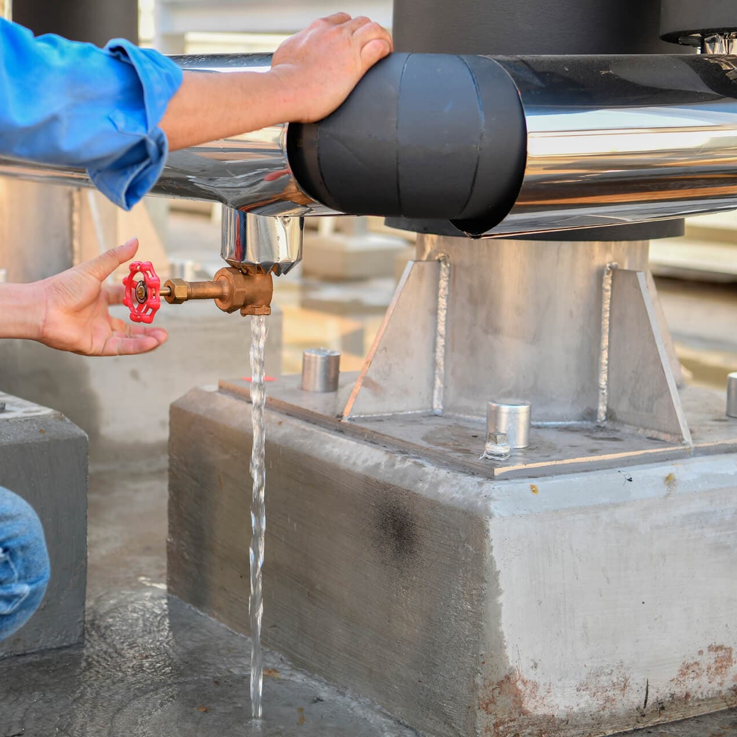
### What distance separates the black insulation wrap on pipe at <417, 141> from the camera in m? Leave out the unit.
2.52

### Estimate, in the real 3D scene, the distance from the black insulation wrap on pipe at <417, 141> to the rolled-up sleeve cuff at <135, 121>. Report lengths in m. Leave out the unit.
0.50

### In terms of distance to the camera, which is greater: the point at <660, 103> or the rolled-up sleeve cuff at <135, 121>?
point at <660, 103>

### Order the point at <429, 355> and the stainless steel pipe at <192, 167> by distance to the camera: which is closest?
stainless steel pipe at <192, 167>

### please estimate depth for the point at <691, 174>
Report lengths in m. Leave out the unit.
2.69

